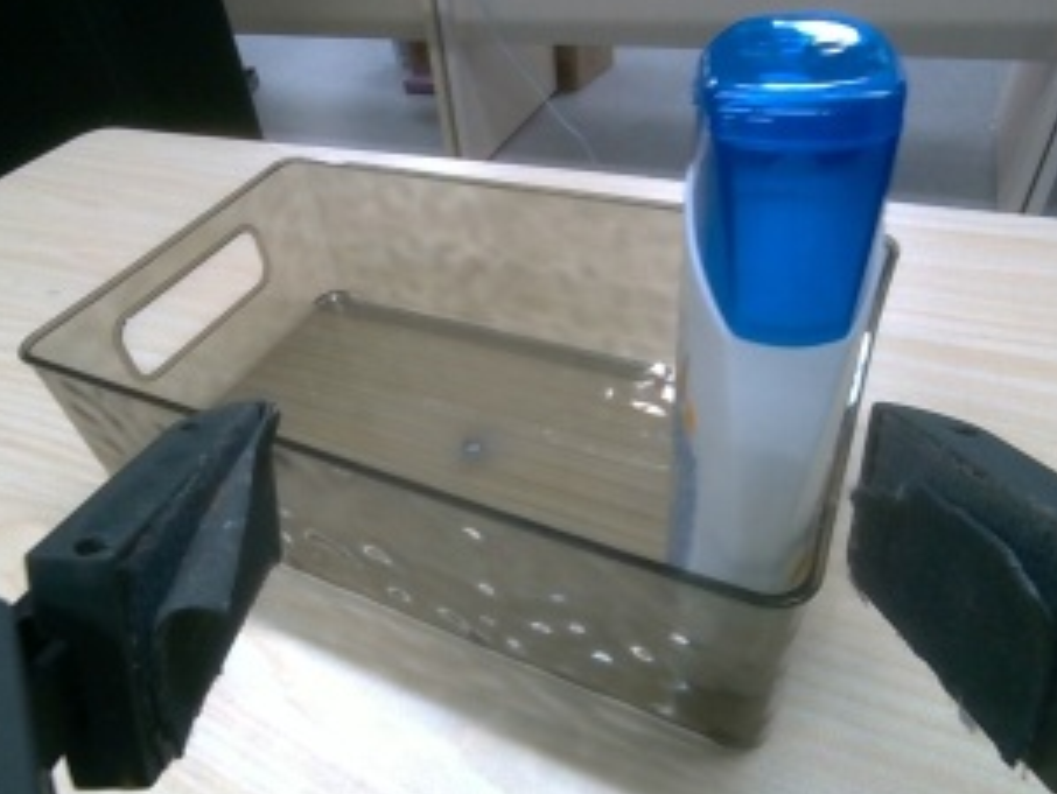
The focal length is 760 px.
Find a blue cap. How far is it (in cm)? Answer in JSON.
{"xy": [799, 89], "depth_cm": 11.4}
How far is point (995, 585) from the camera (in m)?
0.07
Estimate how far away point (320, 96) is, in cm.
236.2
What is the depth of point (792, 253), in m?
0.12
